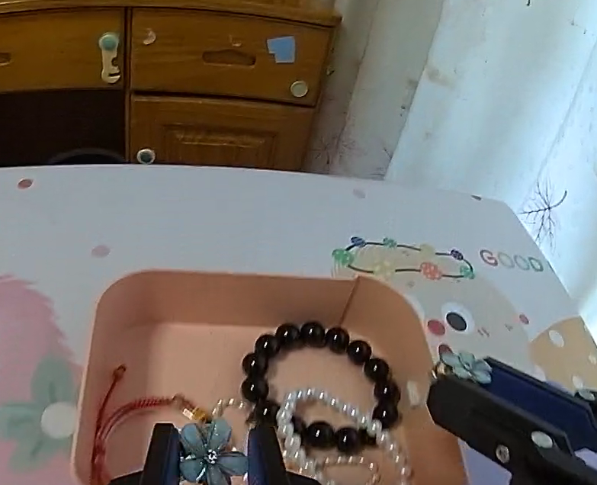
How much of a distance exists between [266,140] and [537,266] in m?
0.58

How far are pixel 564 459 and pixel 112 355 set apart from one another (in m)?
0.22

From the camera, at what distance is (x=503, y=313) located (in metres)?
0.36

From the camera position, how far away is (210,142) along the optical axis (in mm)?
860

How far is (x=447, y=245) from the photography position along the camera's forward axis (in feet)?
1.36

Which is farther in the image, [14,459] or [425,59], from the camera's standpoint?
[425,59]

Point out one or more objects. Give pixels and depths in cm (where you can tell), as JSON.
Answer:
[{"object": "pink tray", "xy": [125, 304], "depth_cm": 24.5}, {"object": "black bead bracelet", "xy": [319, 380]}, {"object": "pearl bracelet", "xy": [350, 453]}, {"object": "wooden desk", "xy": [56, 64], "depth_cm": 68.7}, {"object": "blue flower earring", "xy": [207, 458]}]

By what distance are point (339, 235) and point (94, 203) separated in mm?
197

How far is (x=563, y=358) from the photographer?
345 millimetres

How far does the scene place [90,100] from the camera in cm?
86.0

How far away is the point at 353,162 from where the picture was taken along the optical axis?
29.04 inches

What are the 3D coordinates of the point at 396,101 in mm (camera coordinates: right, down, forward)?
(132, -187, 593)

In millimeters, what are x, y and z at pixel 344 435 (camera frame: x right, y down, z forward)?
(27, 99, 231)

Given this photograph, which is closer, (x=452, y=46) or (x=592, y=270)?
(x=592, y=270)

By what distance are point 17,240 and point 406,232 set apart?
319mm

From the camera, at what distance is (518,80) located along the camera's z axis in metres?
0.47

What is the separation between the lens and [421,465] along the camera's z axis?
227mm

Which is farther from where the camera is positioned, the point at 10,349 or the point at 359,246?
the point at 359,246
